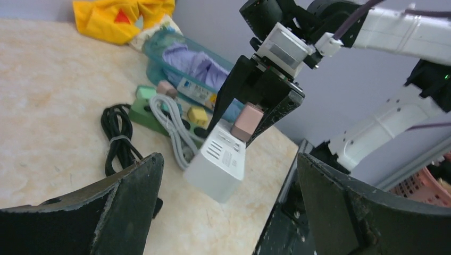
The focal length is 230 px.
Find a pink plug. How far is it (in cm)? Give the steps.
Position in the image: (244, 126)
Edge pixels: (237, 137), (256, 107)
Span in the image = √((256 − 237)² + (137 − 107)²) = 36 px
Actual span ≈ 4.8 cm
Depth = focal length × actual span ÷ span in the image = 230 × 4.8 ÷ 36 = 30.7 cm
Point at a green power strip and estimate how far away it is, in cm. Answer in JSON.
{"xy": [141, 116], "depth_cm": 46.3}
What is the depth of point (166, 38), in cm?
71.9
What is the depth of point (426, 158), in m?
0.694
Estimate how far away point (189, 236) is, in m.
0.360
